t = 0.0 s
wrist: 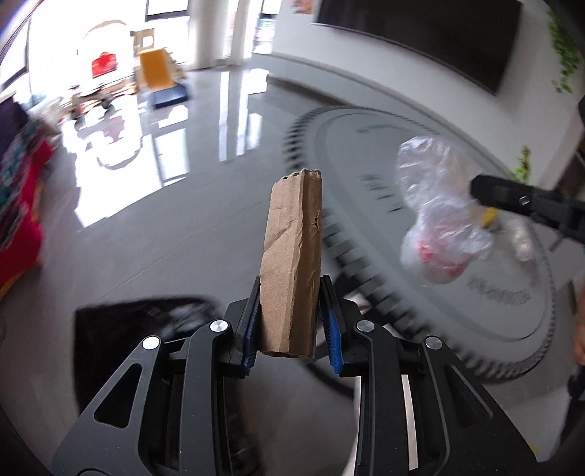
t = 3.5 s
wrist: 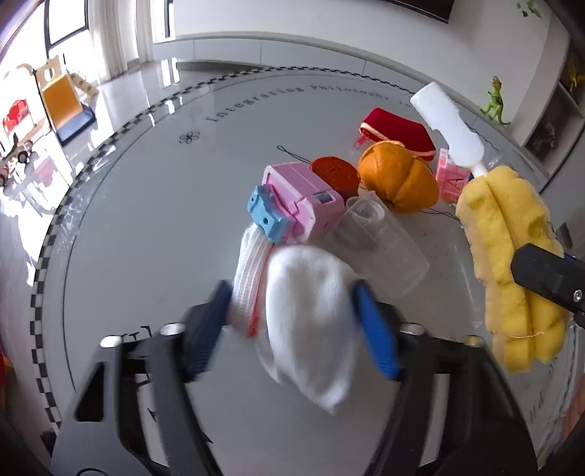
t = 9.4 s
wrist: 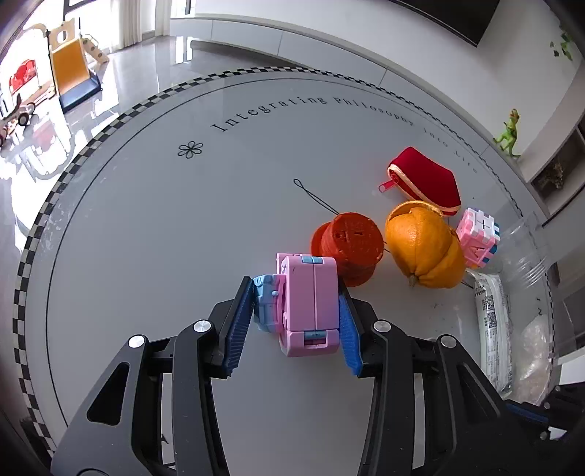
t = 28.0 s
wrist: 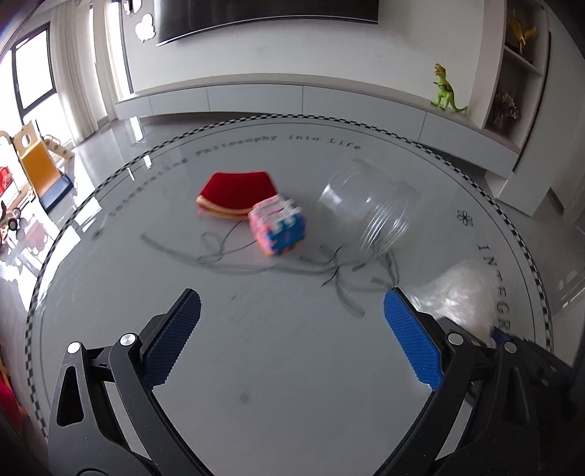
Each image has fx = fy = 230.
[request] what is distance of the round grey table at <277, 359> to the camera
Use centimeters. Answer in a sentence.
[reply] It's roughly 15.3cm from the lens.
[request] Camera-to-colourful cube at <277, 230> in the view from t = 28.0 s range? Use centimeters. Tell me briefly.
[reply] Roughly 19.2cm.
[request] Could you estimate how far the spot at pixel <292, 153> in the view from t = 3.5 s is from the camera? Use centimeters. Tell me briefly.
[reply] Estimated at 19.7cm.
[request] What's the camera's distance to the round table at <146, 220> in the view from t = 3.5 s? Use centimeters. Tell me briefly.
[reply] Roughly 14.1cm.
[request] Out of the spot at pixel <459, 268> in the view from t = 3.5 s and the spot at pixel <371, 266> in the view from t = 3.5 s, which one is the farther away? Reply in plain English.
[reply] the spot at pixel <459, 268> in the view from t = 3.5 s
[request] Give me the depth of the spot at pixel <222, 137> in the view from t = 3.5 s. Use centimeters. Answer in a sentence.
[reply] The spot at pixel <222, 137> in the view from t = 3.5 s sits about 20.2cm away.
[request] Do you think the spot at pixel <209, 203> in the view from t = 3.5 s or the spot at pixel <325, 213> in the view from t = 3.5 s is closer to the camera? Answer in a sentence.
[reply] The spot at pixel <325, 213> in the view from t = 3.5 s is nearer.
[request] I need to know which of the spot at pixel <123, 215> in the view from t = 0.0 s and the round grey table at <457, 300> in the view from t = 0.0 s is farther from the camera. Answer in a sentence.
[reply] The spot at pixel <123, 215> in the view from t = 0.0 s lies farther out.
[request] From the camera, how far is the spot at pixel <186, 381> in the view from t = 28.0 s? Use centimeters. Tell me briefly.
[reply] Approximately 13.5cm.
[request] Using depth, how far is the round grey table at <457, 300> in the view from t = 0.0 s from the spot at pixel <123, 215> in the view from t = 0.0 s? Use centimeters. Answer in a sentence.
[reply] My estimate is 99.5cm.
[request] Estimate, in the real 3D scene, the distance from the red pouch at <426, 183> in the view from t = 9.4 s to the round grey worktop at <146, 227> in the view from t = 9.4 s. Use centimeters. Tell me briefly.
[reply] Just about 23.0cm.
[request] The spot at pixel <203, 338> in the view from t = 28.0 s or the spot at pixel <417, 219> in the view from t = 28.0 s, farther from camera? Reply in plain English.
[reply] The spot at pixel <417, 219> in the view from t = 28.0 s, by depth.
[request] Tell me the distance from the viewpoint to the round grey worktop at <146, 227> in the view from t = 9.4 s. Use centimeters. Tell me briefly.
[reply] Approximately 12.7cm.
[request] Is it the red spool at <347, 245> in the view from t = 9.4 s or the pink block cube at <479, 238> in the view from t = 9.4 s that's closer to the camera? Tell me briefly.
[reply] The red spool, I think.
